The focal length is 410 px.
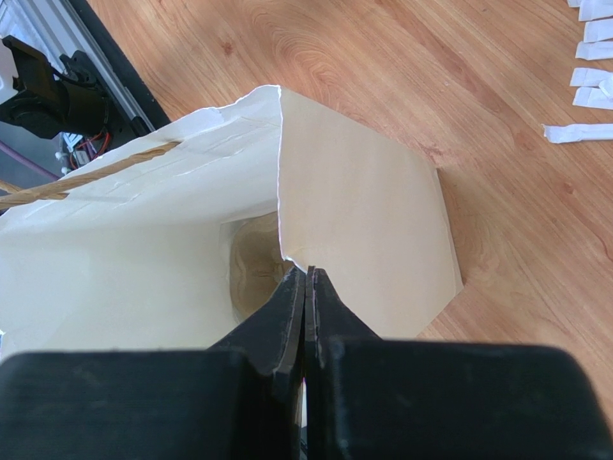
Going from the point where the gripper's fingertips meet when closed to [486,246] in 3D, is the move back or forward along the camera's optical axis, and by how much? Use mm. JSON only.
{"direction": "forward", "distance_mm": 206}

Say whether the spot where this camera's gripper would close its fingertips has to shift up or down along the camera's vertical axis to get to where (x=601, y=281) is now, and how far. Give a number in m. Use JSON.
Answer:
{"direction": "down", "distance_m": 0.023}

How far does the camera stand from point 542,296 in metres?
0.338

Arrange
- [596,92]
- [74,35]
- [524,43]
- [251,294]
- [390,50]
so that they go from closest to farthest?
[596,92] < [524,43] < [390,50] < [251,294] < [74,35]

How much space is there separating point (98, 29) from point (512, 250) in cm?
59.8

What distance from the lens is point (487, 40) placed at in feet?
1.138

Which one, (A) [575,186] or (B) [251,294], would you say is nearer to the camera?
(A) [575,186]

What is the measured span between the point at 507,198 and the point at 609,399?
17.5 centimetres

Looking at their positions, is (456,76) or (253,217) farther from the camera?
(253,217)

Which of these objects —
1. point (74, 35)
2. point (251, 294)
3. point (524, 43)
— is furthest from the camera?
point (74, 35)

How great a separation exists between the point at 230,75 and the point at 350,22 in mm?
150

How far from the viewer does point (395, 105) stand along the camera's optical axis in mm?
386

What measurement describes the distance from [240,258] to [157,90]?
25.9cm

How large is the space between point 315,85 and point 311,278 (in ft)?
1.104

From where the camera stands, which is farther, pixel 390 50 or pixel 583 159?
pixel 390 50

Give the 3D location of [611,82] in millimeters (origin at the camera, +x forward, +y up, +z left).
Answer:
(305, 111, -228)

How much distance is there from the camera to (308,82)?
425 mm

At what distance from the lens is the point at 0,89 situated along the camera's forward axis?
404 mm

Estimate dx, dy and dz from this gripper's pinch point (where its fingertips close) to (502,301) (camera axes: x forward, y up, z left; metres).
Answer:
(0.202, -0.044, -0.169)

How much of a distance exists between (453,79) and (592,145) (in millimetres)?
122

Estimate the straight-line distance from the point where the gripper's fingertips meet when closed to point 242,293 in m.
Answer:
0.291

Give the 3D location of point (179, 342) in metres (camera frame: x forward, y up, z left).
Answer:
(0.365, -0.099, 0.113)

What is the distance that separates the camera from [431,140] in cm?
37.3

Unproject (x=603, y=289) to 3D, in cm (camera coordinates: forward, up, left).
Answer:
(31.9, -4.6, -23.1)

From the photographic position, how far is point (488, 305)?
1.173 ft

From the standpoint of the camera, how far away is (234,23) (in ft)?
1.522

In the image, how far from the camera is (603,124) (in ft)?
1.019
